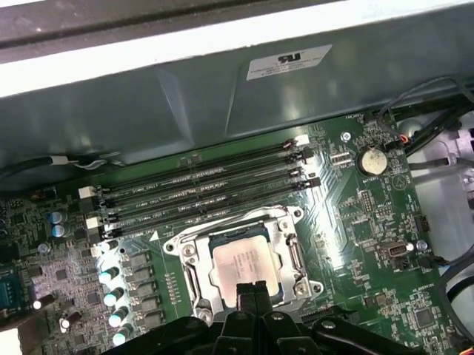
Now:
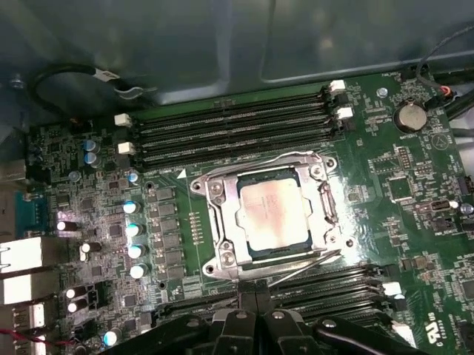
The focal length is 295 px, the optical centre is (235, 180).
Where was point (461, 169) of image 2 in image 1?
[417, 208]
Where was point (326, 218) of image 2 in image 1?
[295, 270]
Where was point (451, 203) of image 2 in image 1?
[407, 246]
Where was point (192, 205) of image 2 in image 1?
[166, 267]
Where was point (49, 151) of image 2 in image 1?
[13, 223]
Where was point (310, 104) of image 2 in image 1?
[276, 155]
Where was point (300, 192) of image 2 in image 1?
[270, 247]
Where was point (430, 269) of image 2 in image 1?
[389, 304]
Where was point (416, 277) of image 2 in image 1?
[377, 312]
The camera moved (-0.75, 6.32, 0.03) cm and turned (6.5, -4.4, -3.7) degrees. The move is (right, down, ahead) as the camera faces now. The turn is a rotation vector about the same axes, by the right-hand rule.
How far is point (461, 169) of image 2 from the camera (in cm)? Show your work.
In image 1: (417, 208)
Lens distortion: small
With the camera's turn undone = (417, 208) rotated by (-6.5, 4.4, 3.7) degrees = (451, 258)
Parallax in y = 258 - 169 = 89 px
Pixels from centre = 258 - 180 = 78 px
Depth = (focal length * move down - pixels from centre * move ahead) / parallax = (295 * 6.32 - 78 * 0.03) / 89 = (1864.4 - 2.34) / 89 = 1862.06 / 89 = 20.9 cm
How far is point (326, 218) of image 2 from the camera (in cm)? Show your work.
In image 1: (295, 270)
Lens distortion: small
With the camera's turn undone = (295, 270) rotated by (-6.5, 4.4, 3.7) degrees = (315, 315)
Parallax in y = 315 - 218 = 97 px
Pixels from centre = 315 - 180 = 135 px
Depth = (focal length * move down - pixels from centre * move ahead) / parallax = (295 * 6.32 - 135 * 0.03) / 97 = (1864.4 - 4.05) / 97 = 1860.35 / 97 = 19.2 cm
